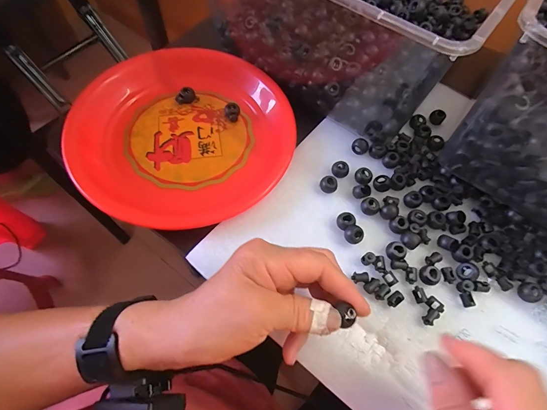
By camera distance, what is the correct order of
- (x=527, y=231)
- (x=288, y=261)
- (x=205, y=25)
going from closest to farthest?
(x=288, y=261) < (x=527, y=231) < (x=205, y=25)

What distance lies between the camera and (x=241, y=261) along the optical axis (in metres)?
0.204

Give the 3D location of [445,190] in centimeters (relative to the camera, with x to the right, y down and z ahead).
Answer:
(17.9, -1.5, 33.1)

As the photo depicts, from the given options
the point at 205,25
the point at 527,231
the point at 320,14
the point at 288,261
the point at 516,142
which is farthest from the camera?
the point at 205,25

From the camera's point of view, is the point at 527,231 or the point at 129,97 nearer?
the point at 527,231

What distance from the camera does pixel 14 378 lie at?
23.0 centimetres

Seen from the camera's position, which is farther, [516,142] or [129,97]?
[129,97]

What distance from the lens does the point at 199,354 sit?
0.641 ft

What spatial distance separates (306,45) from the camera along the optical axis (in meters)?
0.335

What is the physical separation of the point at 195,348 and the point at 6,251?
964 mm

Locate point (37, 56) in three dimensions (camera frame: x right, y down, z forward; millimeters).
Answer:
(-435, -274, 584)

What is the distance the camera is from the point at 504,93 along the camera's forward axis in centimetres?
24.5

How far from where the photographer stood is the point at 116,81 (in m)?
0.349

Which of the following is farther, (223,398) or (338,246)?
(223,398)

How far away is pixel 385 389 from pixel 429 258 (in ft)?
0.393

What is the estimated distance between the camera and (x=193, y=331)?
0.630ft

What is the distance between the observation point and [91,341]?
0.221 metres

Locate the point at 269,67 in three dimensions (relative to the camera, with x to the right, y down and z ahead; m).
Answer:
(-0.005, -0.161, 0.369)

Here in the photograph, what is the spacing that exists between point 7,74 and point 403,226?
29.70 inches

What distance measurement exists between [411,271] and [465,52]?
0.179 metres

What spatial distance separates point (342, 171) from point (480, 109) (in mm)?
129

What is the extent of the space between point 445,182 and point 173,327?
29.6cm

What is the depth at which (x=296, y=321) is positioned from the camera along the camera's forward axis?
0.205 meters
